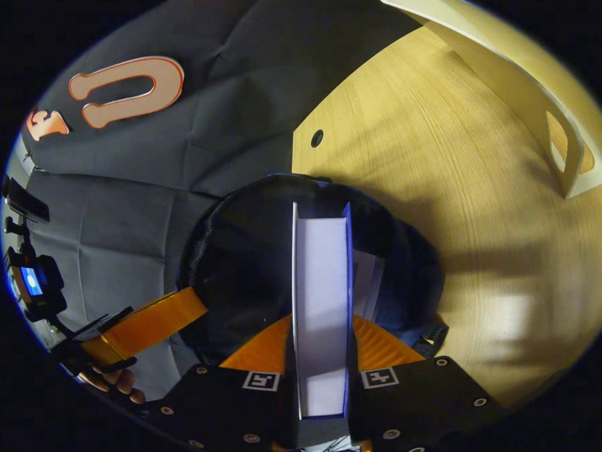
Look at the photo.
Work out how far the book @ (321, 301) is from the camera's viewpoint. Use mm.
117
Need the closer of the spot at pixel (370, 353) and the spot at pixel (469, 119) to the camera.
spot at pixel (370, 353)
When you look at this photo, can you tell me which of the two, the spot at pixel (309, 93) or the spot at pixel (487, 174), is positioned farther away from the camera that took it?
spot at pixel (309, 93)
I want the one farther from the camera, the spot at pixel (338, 111) or the spot at pixel (469, 210).
spot at pixel (338, 111)
